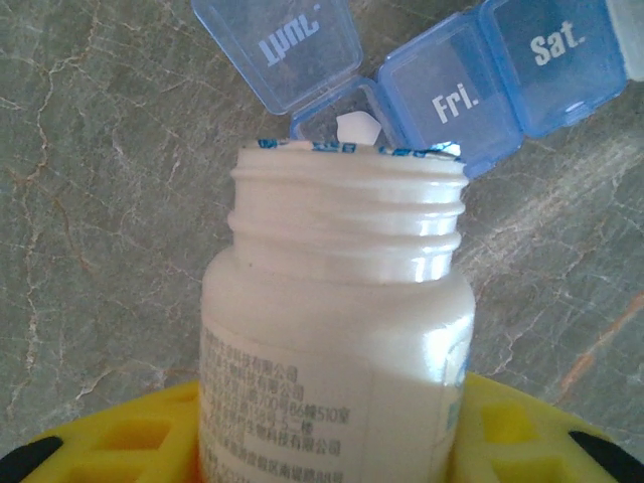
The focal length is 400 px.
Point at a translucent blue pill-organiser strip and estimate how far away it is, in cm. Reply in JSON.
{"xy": [506, 70], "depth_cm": 10.3}
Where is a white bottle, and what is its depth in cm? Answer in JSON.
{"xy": [338, 311], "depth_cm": 5.0}
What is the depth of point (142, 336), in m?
0.158
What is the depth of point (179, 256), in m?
0.146
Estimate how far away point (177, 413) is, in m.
0.071
